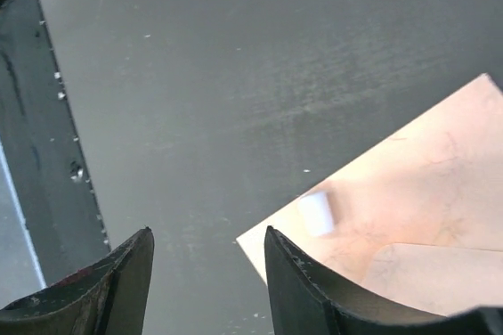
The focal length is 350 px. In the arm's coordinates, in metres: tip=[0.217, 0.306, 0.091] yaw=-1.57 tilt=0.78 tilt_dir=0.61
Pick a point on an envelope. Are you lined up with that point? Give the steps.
Envelope: at (426, 188)
Where the gripper would land, going straight down: (274, 194)
Gap right in the image ≈ 0.081 m
Gap up in the image ≈ 0.016 m
Image right, in the arm's axes = (cos(yaw), sin(yaw)) = (cos(-1.57), sin(-1.57)) = (0.001, -1.000)
Image up, in the arm's axes = (-sin(yaw), cos(yaw)) = (1.000, 0.001)
Move = gap right × image right + gap up × image up = 0.081 × (0.001, -1.000) + 0.016 × (1.000, 0.001) = (0.016, -0.081) m
Goal = tip + move = (0.217, 0.306) + (0.016, -0.081) = (0.233, 0.225) m
Distance to move = √(0.016² + (-0.081)²) = 0.083 m
Lined up (within 0.02 m)? 0.083 ≥ 0.02, so no
